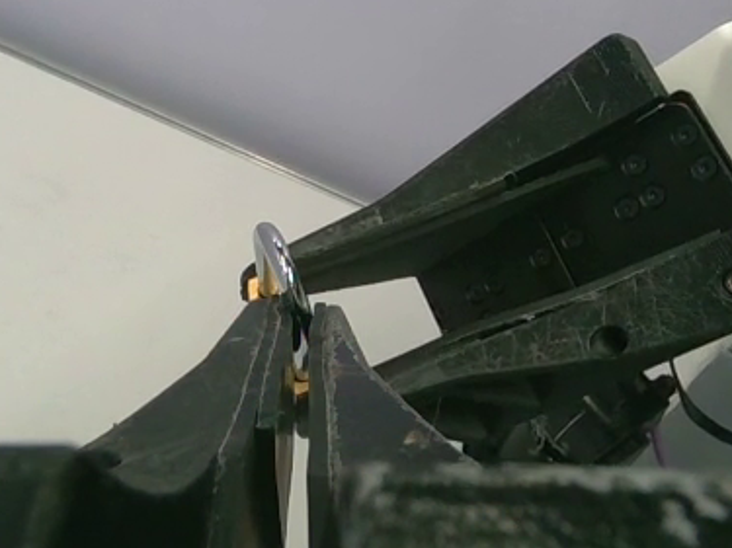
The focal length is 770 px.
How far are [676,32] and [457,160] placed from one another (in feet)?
1.691

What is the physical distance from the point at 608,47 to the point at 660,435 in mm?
560

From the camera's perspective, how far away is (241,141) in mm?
798

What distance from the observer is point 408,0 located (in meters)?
0.662

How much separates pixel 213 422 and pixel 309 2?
2.145 ft

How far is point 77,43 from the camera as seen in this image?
2.503 feet

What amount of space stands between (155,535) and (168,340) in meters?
0.531

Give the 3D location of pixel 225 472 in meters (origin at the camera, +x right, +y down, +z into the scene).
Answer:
(-0.013, 0.018, 0.068)

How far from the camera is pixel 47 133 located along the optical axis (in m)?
0.661

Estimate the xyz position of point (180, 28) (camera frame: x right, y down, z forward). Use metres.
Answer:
(-0.181, -0.240, 0.726)

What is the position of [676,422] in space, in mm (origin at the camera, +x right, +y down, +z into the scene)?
(278, 133, 708)

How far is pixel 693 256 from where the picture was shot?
193 millimetres

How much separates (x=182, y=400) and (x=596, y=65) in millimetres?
156

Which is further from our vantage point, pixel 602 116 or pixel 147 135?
pixel 147 135

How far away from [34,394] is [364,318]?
0.272 m

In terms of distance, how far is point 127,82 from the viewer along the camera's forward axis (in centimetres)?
78.1

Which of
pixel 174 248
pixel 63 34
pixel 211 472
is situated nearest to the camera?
pixel 211 472

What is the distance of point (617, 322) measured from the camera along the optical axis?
194mm

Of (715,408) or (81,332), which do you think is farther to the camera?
(715,408)

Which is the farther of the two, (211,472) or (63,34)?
(63,34)

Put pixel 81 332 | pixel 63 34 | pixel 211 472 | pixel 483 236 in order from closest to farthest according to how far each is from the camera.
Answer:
pixel 211 472
pixel 483 236
pixel 81 332
pixel 63 34

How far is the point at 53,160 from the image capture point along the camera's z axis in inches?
25.24

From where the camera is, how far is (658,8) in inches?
24.57
